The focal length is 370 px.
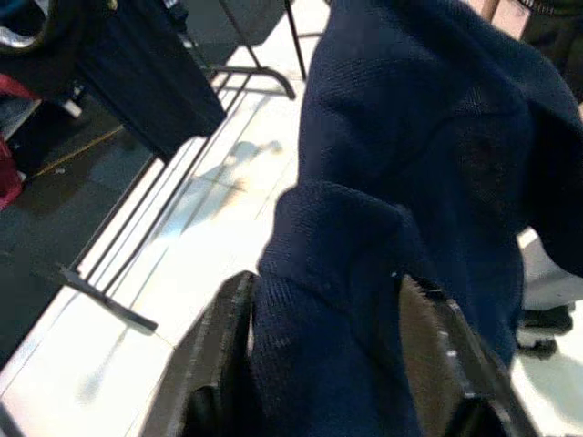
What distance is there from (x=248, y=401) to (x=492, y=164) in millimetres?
106

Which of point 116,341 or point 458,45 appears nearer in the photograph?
point 458,45

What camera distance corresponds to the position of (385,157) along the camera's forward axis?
0.364 feet

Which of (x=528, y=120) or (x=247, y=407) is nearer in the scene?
(x=247, y=407)

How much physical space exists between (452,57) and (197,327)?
10.8 cm

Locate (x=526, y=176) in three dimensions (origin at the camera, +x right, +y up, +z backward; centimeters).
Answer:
(8.6, 1.6, -13.7)

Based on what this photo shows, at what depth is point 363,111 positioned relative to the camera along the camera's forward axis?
0.106 m

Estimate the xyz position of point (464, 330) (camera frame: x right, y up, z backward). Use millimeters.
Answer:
(35, -23, -77)

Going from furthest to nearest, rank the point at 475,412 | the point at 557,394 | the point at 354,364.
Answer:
the point at 557,394
the point at 354,364
the point at 475,412

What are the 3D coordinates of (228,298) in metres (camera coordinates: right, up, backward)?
(-0.014, -0.017, -0.080)

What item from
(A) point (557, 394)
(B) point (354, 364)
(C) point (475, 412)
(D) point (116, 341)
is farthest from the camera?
(D) point (116, 341)

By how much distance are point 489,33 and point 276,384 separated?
128 mm

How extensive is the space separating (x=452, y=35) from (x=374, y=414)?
0.113 meters

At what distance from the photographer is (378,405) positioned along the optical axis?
9.6cm

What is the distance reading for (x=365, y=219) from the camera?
9.6 centimetres

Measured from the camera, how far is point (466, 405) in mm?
64

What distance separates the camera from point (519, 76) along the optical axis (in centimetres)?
13.0

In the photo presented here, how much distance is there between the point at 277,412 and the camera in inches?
2.98

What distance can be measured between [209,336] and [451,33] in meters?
0.112

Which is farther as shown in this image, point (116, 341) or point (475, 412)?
point (116, 341)

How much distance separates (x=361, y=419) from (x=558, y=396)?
81.7cm

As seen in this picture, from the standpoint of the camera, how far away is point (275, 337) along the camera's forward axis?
81mm

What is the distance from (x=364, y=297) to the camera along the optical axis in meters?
0.097
